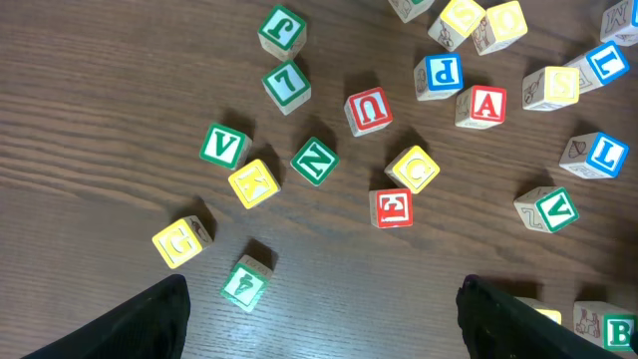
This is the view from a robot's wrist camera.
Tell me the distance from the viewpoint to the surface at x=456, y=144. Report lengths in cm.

29.7 cm

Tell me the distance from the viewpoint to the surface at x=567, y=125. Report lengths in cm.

30.1 cm

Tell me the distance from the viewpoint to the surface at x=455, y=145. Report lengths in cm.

29.7 cm

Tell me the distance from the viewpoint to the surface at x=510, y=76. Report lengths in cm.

30.1 cm

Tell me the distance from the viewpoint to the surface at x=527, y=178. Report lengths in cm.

29.8 cm

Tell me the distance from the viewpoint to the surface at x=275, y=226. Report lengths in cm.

28.8 cm

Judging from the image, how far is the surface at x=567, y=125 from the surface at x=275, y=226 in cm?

28.8 cm

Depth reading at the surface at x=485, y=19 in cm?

27.4 cm

